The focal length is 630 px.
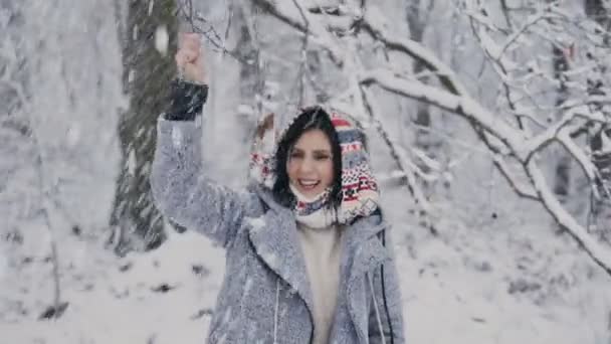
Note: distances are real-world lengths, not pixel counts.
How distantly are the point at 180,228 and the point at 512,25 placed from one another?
3833 mm

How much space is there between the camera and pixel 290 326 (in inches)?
83.8

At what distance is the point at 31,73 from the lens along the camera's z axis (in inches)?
365

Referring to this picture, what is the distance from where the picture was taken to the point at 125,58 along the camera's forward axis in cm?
648

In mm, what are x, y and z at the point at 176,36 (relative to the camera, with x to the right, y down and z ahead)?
(-1209, -1265, 5906)

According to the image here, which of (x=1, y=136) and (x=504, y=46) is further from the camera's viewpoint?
(x=1, y=136)

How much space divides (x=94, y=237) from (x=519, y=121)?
5151mm

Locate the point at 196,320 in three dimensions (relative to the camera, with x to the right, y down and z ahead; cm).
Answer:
(-95, 129, 550)

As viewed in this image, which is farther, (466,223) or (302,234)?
(466,223)

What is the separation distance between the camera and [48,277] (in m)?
6.72

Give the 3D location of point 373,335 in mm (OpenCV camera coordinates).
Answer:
(254, 611, 2359)

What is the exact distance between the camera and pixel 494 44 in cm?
518

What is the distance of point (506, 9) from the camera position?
5.30 meters

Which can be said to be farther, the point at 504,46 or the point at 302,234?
the point at 504,46

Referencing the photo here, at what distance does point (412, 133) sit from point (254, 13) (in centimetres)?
951

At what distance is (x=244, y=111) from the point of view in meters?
4.96

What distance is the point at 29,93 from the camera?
8477 millimetres

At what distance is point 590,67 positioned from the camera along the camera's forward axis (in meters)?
5.34

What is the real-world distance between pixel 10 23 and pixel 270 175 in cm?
714

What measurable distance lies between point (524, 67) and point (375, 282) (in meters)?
3.56

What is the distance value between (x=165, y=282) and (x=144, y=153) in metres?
1.30

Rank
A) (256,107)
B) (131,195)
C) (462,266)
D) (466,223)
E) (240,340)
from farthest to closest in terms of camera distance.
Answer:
(466,223) > (462,266) > (131,195) > (256,107) > (240,340)

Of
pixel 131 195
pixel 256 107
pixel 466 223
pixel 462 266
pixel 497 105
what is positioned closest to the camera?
pixel 256 107
